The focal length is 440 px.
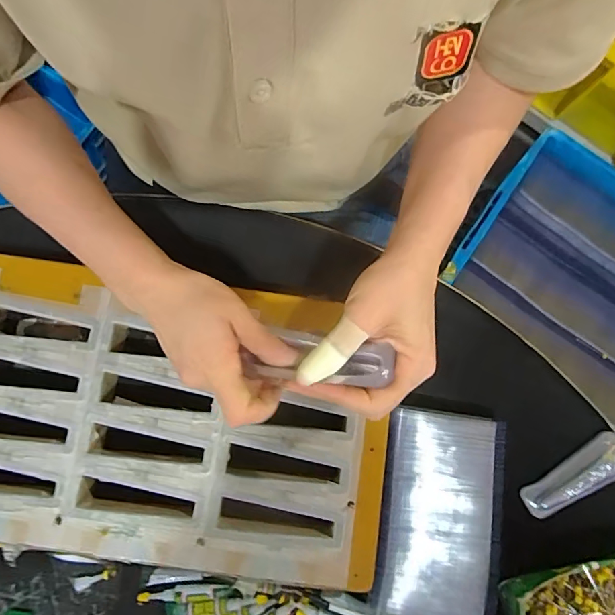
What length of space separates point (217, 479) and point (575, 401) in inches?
13.24

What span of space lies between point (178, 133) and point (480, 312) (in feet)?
1.051

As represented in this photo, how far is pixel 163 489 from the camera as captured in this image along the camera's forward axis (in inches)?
13.80

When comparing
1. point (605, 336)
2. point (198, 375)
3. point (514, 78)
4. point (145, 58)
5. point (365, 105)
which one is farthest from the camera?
point (605, 336)

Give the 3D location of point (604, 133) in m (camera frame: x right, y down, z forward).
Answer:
(0.436, -0.256, 0.671)

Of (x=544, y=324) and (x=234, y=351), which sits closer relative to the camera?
(x=234, y=351)

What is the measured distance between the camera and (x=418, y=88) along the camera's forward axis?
0.227m

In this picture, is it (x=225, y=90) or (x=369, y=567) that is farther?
(x=369, y=567)

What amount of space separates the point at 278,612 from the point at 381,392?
0.239 m

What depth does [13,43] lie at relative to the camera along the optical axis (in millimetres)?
275

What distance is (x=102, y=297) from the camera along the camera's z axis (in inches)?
14.56

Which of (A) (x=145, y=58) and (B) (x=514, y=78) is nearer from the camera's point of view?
(A) (x=145, y=58)

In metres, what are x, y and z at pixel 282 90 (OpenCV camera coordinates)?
(-0.013, -0.105, 0.217)

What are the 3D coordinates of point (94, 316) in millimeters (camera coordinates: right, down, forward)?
(-180, 8, 367)

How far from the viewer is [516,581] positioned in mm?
371

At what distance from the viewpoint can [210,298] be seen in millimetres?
291

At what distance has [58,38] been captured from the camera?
21.3 cm

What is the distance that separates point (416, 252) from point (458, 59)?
0.107 meters

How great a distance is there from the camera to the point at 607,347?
63.5 cm

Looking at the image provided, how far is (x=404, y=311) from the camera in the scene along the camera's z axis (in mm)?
271

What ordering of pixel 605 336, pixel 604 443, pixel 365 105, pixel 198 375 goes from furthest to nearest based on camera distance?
pixel 605 336
pixel 604 443
pixel 198 375
pixel 365 105

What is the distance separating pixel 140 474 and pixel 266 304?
0.566 ft

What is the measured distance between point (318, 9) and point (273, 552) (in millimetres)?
360
